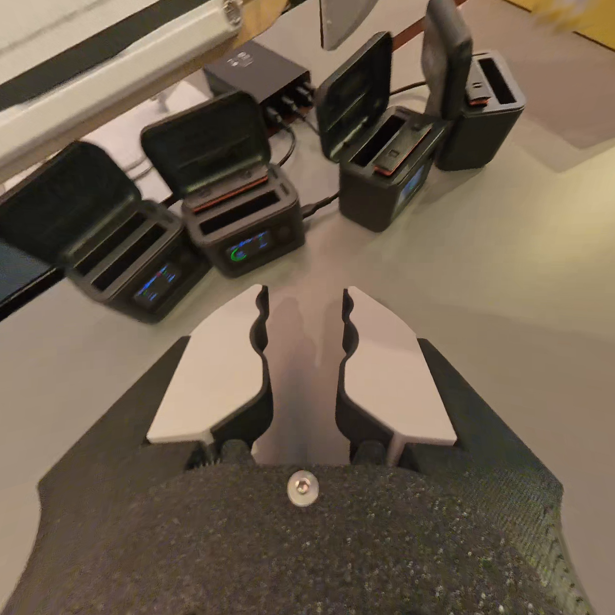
Where along the depth axis is the spot at (491, 242), counting from the camera? No need to be exact. Spell it out.
twenty centimetres
How far away from the viewer does the spot at (353, 365) sit? No need to be exact. Spell it out.
eight centimetres
What is the depth value of the spot at (485, 139)? No need to be exact. Spell it out.
twenty centimetres
Work out how far the spot at (594, 339) is from the camera's viewpoint. No need to be exact. Spell it out.
seventeen centimetres
